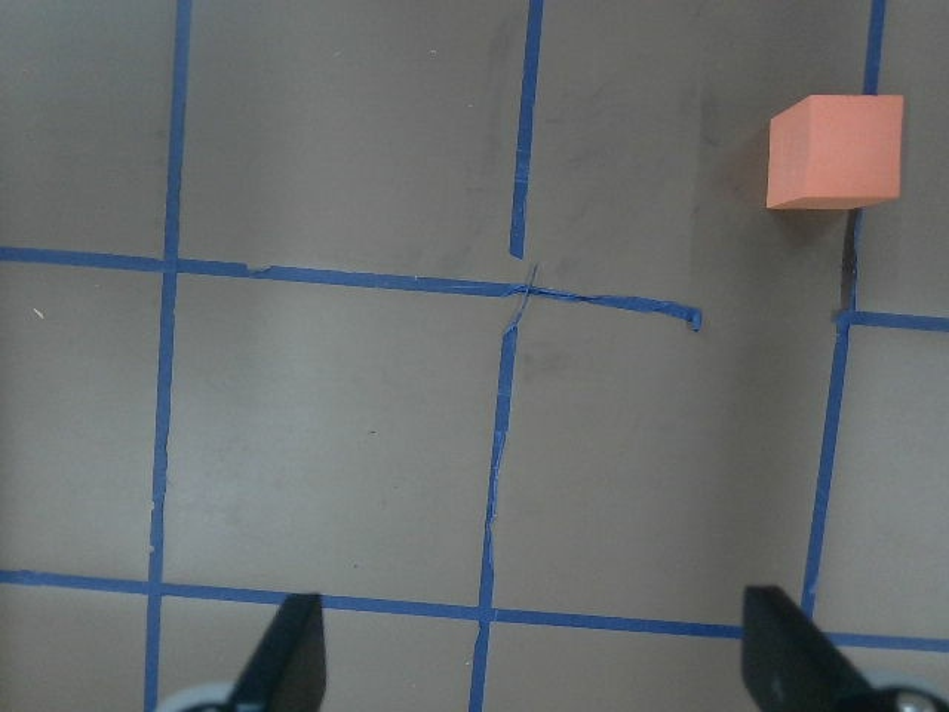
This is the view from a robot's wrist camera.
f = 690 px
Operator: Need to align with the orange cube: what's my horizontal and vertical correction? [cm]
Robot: 20.5 centimetres to the right; 16.1 centimetres up
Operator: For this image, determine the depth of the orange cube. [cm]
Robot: 42.2 centimetres
